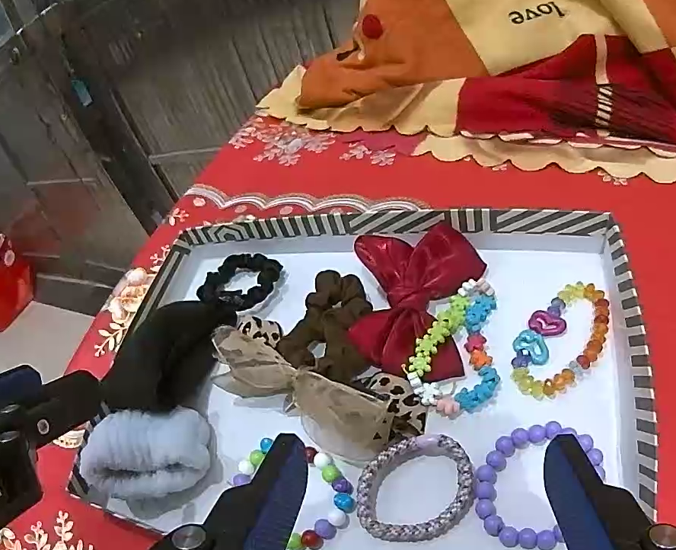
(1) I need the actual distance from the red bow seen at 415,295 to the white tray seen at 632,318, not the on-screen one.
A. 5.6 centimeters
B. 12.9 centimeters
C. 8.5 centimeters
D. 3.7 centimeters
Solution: B. 12.9 centimeters
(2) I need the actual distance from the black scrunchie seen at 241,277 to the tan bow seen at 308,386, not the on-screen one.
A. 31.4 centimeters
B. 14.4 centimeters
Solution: B. 14.4 centimeters
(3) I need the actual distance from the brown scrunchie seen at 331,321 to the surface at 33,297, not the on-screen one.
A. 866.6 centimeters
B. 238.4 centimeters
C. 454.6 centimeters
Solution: B. 238.4 centimeters
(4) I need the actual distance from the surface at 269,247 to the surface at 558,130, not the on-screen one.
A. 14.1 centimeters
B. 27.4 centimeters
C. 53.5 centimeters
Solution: B. 27.4 centimeters
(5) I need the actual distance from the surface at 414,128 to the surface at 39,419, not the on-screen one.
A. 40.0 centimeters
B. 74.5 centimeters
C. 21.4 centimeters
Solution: A. 40.0 centimeters
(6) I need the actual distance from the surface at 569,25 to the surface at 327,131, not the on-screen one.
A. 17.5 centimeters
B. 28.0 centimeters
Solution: B. 28.0 centimeters
